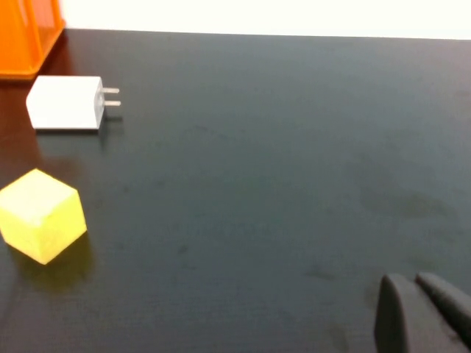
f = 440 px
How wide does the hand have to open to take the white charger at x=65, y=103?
4.6 centimetres
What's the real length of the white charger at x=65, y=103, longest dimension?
7.7 centimetres
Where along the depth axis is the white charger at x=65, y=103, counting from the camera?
36.9 centimetres
